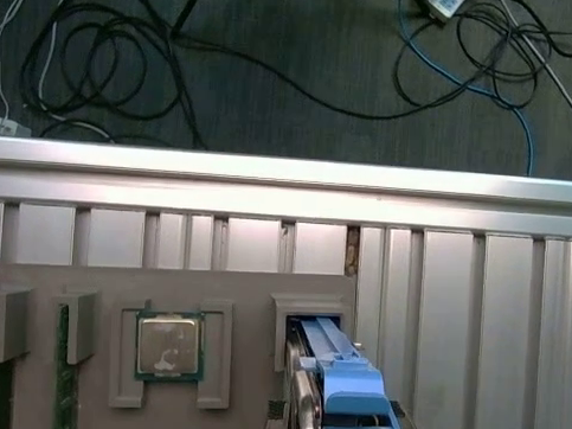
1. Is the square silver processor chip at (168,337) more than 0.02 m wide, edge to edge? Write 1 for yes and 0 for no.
1
